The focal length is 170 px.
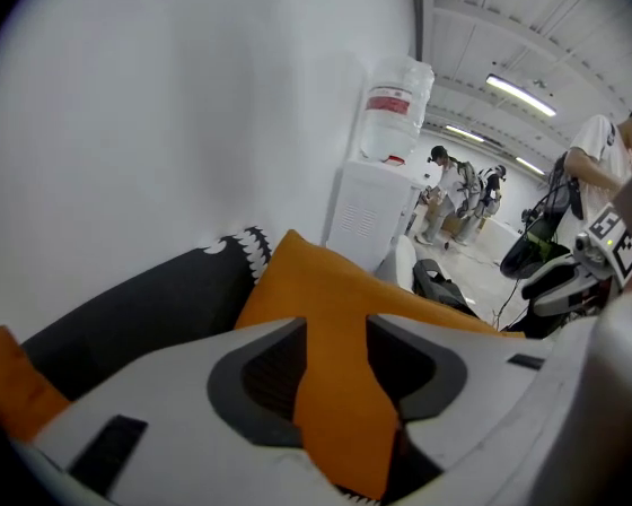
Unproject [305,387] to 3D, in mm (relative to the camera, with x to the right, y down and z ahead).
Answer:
(-16, 185, 205)

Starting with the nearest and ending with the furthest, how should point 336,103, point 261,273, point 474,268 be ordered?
point 261,273, point 336,103, point 474,268

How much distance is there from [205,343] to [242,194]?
0.32 m

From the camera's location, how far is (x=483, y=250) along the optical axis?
221.8 cm

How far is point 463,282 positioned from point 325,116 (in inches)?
79.85

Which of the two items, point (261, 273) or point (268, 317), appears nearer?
point (268, 317)

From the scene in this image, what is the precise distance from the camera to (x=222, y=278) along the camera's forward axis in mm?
283

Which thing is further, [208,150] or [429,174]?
[429,174]

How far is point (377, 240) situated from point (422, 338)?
2.161ft

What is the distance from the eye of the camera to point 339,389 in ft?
0.64

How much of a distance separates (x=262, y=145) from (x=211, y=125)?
0.12 metres

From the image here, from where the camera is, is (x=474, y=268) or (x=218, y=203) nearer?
(x=218, y=203)

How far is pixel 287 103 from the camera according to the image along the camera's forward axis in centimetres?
29.5

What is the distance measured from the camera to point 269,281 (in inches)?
11.47

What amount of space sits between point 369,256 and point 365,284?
0.53m

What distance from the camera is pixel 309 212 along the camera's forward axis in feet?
2.05

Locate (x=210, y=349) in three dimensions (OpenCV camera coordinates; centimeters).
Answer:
(-4.9, 4.6, 7.0)

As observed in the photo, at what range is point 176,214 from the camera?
0.730ft

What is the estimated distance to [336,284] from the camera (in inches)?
9.95

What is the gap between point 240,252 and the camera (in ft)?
1.05

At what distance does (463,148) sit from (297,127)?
476.8 centimetres

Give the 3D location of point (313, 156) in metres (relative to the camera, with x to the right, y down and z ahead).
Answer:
(-0.011, -0.304, 0.484)

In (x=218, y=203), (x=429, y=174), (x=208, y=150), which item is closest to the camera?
(x=208, y=150)
